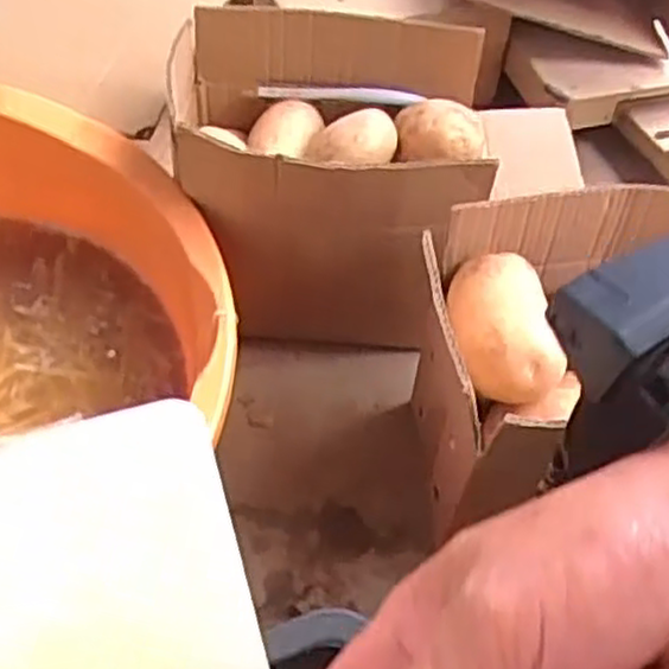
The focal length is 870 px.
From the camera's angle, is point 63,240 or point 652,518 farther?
point 63,240

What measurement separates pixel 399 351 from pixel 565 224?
0.822ft

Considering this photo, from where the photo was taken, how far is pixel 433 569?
0.756 ft

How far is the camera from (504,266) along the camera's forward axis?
635 mm

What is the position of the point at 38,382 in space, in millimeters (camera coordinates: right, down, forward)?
(-241, 38, 720)

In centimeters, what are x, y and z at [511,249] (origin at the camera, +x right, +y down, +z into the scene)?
(13.4, -6.4, 65.1)

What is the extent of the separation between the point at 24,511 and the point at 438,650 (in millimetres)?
320

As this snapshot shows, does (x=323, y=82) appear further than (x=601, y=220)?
Yes

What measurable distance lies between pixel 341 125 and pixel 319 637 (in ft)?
1.460

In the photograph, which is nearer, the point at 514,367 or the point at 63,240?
the point at 514,367

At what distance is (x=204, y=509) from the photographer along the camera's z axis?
473 millimetres

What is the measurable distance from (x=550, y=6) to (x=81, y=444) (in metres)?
0.722

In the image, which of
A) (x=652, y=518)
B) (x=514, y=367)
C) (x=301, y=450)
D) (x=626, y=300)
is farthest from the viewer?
(x=301, y=450)

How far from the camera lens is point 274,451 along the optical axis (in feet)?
2.639

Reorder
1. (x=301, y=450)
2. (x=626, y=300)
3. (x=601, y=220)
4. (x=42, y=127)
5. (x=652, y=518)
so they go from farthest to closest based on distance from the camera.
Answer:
1. (x=301, y=450)
2. (x=42, y=127)
3. (x=601, y=220)
4. (x=626, y=300)
5. (x=652, y=518)

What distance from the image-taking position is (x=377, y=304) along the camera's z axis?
2.574 ft

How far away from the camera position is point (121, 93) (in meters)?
0.773

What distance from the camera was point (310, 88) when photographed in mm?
787

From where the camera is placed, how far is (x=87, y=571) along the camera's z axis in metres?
0.450

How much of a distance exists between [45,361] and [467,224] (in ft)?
1.200

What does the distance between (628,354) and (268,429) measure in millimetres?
613

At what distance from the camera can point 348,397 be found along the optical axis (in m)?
0.824

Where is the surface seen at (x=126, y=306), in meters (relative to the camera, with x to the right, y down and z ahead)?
(-0.181, -0.025, 0.761)
